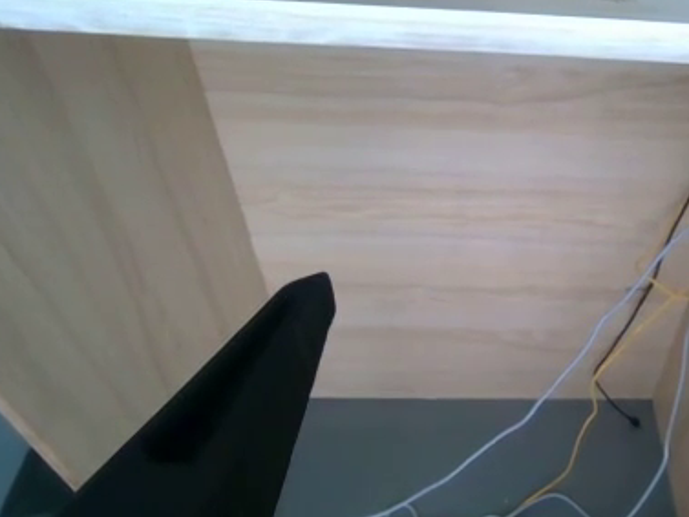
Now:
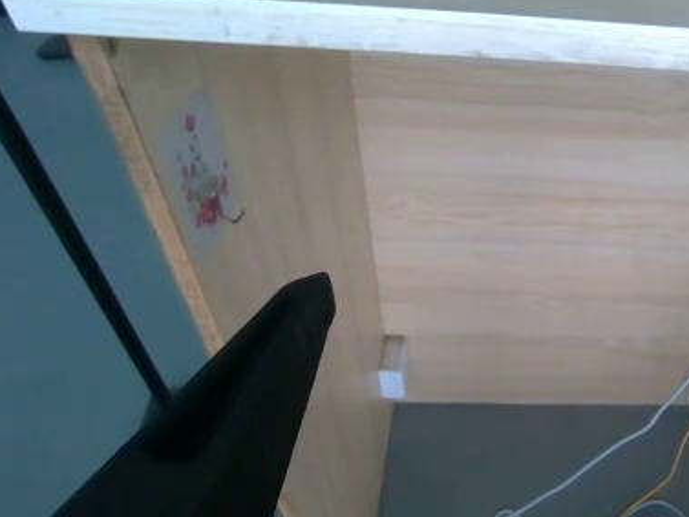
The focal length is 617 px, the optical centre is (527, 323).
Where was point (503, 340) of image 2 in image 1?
[398, 333]
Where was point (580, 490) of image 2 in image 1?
[477, 483]
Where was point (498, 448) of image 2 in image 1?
[400, 441]
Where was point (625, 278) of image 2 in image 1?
[509, 270]
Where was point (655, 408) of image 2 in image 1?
[563, 402]
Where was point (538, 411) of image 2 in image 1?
[444, 405]
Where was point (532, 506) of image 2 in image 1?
[427, 498]
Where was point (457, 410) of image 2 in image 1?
[364, 403]
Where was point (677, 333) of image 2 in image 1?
[572, 326]
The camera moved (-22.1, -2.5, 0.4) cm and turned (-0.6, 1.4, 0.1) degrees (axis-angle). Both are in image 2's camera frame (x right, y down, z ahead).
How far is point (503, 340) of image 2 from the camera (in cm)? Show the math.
Same point in image 1: (398, 333)
Lens distortion: small
With the camera's turn undone = (398, 333) rotated by (0.6, -1.4, -0.1) degrees = (382, 327)
Parallax in x = 382 - 503 = -121 px
Pixels from centre = 382 - 527 = -145 px
Depth = (focal length * move right - pixels from centre * move ahead) / parallax = (617 * (-22.1) - (-145) * 0.4) / (-121) = (-13635.7 - (-58)) / (-121) = -13577.7 / (-121) = 112.2 cm
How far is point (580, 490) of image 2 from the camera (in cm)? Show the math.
Same point in image 1: (477, 483)
Lens distortion: small
With the camera's turn undone = (477, 483) rotated by (0.6, -1.4, -0.1) degrees = (462, 477)
Parallax in x = 462 - 580 = -118 px
Pixels from centre = 462 - 527 = -65 px
Depth = (focal length * move right - pixels from centre * move ahead) / parallax = (617 * (-22.1) - (-65) * 0.4) / (-118) = (-13635.7 - (-26)) / (-118) = -13609.7 / (-118) = 115.3 cm
